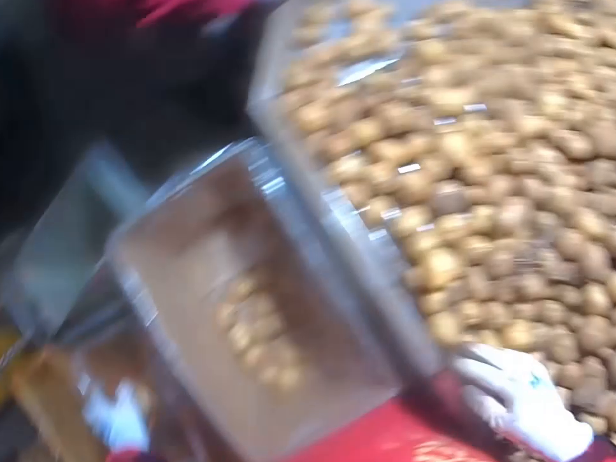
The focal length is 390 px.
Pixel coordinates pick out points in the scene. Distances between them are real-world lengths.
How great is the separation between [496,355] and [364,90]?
403mm

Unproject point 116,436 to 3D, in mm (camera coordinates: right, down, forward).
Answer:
(-277, 276, 446)

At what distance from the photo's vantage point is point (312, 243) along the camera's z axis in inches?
20.18

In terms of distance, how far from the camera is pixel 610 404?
386 mm

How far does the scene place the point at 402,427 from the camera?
422 millimetres

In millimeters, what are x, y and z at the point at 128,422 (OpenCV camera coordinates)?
(-258, 258, 459)

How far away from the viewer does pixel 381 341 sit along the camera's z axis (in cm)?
50.4

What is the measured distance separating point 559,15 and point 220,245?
775 millimetres

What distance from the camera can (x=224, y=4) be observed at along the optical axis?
0.46 metres

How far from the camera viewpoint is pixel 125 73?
96.4 cm

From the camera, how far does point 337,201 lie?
19.74 inches

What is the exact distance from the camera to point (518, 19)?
532 millimetres

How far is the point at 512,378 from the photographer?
0.36 meters

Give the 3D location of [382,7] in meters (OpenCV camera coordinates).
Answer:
(0.113, -0.373, 0.569)
